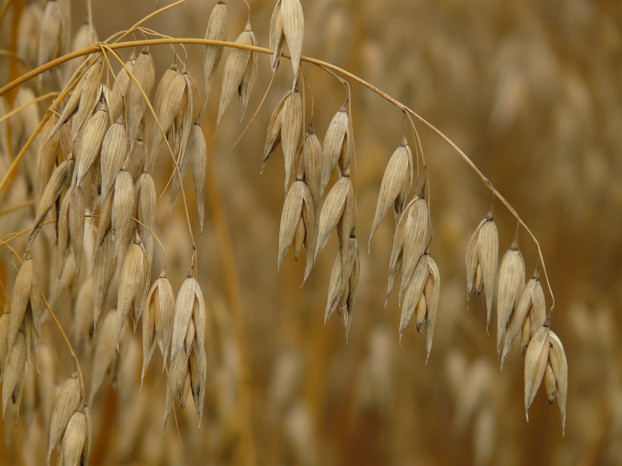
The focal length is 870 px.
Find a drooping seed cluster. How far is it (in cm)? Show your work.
Location: (519, 314)
Edges: (477, 226), (563, 431)
Apparent span = √((563 − 477)² + (431 − 226)²) = 222 px
True span ≈ 4.7 cm
Distance from the camera = focal length × true span / apparent span = 870 × 4.7 / 222 = 18.4 cm
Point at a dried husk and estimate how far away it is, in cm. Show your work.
Location: (393, 186)
Edges: (370, 246), (405, 137)
Apparent span = √((405 − 370)² + (246 − 137)²) = 114 px
True span ≈ 2.3 cm
Distance from the camera = focal length × true span / apparent span = 870 × 2.3 / 114 = 17.6 cm
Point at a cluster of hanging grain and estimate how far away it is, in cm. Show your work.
Location: (410, 244)
Edges: (402, 136), (426, 357)
Apparent span = √((426 − 402)² + (357 − 136)²) = 222 px
True span ≈ 4.6 cm
Distance from the camera = focal length × true span / apparent span = 870 × 4.6 / 222 = 18.0 cm
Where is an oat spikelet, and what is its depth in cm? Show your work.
Location: (482, 262)
Edges: (486, 329), (491, 208)
Apparent span = √((491 − 486)² + (329 − 208)²) = 121 px
True span ≈ 2.5 cm
Distance from the camera = focal length × true span / apparent span = 870 × 2.5 / 121 = 18.0 cm
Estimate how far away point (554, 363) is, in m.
0.18
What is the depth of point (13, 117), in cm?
21.8
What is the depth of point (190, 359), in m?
0.17
